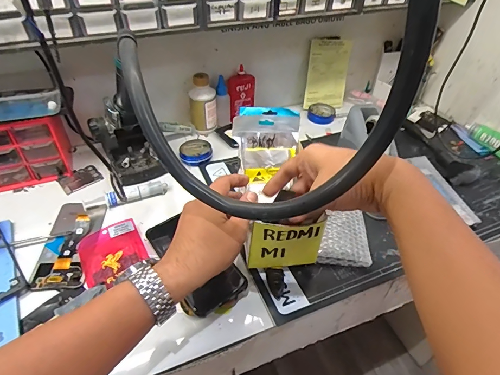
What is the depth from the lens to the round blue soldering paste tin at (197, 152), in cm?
65.8
